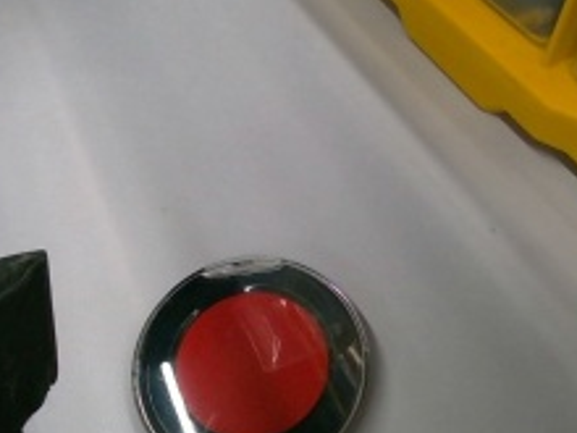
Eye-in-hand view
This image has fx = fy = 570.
depth to the spot at (386, 305): 163 mm
the spot at (226, 368) range from camera: 147 mm
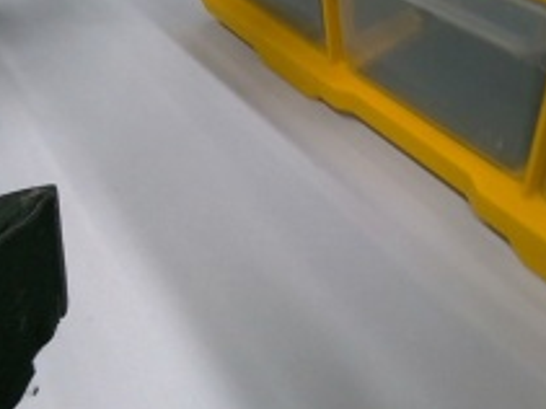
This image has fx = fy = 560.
depth to the spot at (11, 252): 75 mm
the spot at (99, 55) range from camera: 378 mm
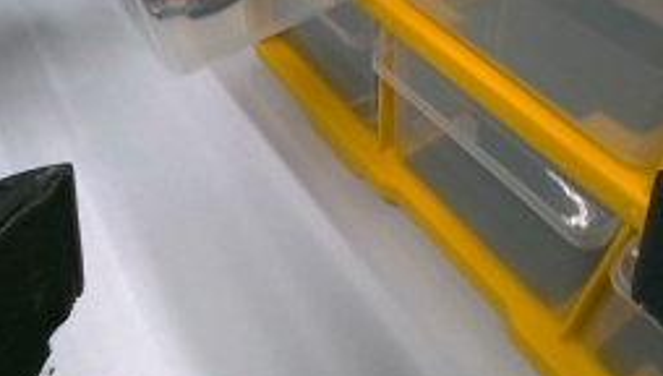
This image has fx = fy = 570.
depth to the spot at (622, 137): 166 mm
the spot at (361, 366) range from camera: 258 mm
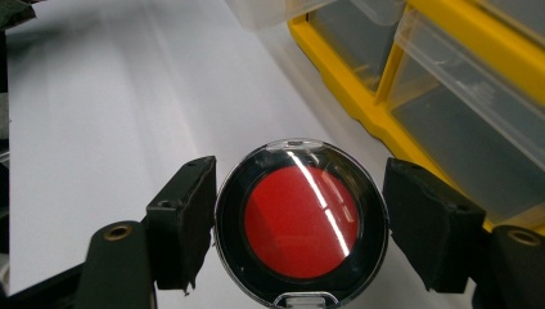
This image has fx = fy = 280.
depth to the spot at (351, 138): 233 mm
the spot at (229, 129) range from camera: 249 mm
